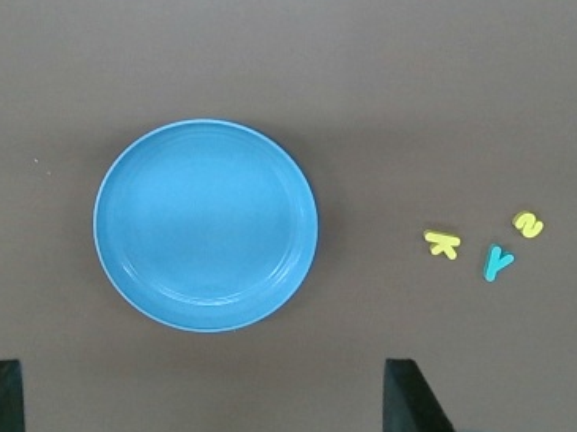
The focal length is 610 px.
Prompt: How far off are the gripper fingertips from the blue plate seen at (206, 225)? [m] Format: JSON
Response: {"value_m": 0.400}

